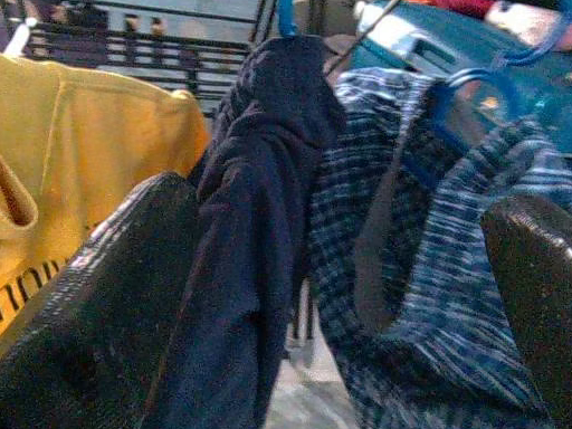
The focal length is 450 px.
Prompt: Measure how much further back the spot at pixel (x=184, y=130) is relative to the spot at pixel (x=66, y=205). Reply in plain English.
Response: The range offset of the spot at pixel (x=184, y=130) beyond the spot at pixel (x=66, y=205) is 3.4 in.

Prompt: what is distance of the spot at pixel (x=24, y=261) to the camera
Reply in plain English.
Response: From the viewpoint of this photo, the spot at pixel (x=24, y=261) is 10.4 in away.

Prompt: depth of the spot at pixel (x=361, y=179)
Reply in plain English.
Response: The spot at pixel (x=361, y=179) is at a depth of 14.6 in.

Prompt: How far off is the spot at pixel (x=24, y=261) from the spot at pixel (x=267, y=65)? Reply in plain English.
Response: Measured point to point, the spot at pixel (x=267, y=65) and the spot at pixel (x=24, y=261) are 7.1 in apart.

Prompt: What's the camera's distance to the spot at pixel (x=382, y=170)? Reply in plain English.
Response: The z-distance from the camera to the spot at pixel (x=382, y=170) is 14.6 in.

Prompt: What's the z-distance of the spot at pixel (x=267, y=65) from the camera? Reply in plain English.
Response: Relative to the camera, the spot at pixel (x=267, y=65) sits at a depth of 10.7 in.

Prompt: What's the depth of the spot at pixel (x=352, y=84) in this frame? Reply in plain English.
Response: The spot at pixel (x=352, y=84) sits 16.3 in from the camera.

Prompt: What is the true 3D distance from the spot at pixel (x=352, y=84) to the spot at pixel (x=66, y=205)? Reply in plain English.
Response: The spot at pixel (x=352, y=84) and the spot at pixel (x=66, y=205) sit about 10.4 in from each other.

